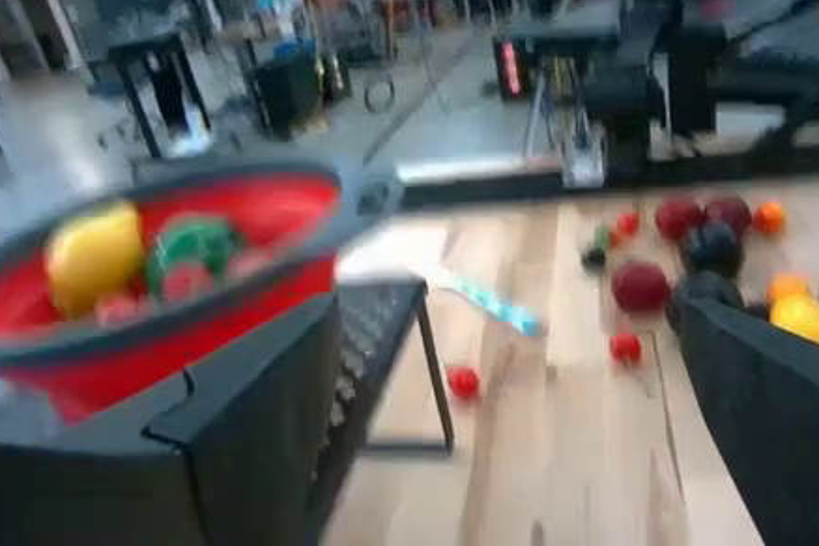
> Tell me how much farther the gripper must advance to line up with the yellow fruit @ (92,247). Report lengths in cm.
19.2
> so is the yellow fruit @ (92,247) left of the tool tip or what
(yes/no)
Yes
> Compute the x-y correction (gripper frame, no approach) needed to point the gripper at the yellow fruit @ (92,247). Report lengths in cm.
left by 20.1 and down by 6.8
